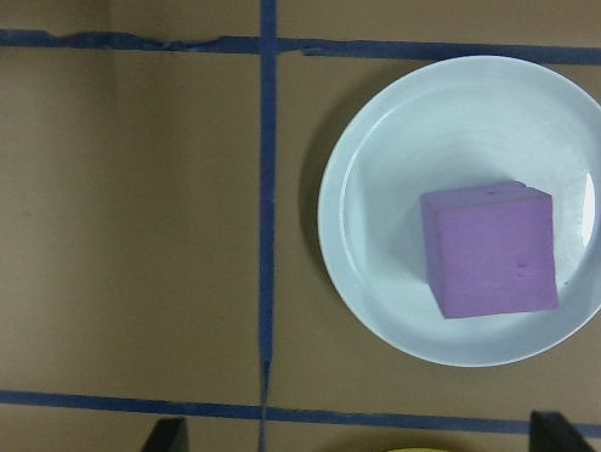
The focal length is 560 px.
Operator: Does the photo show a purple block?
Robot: Yes.
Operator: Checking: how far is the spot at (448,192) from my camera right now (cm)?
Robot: Approximately 37.4 cm.
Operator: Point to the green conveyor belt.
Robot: I can't see the green conveyor belt here.
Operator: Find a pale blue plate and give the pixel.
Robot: (408,162)
